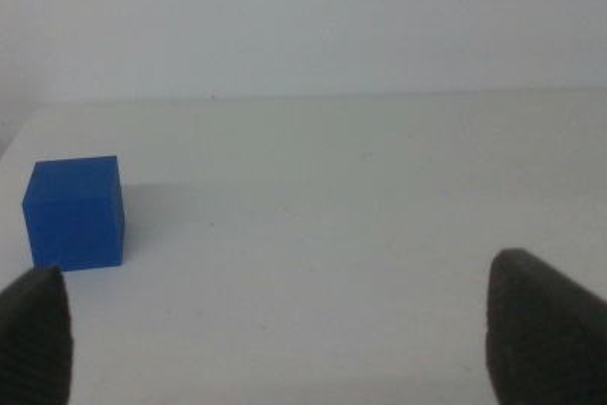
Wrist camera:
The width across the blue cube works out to 55 mm.
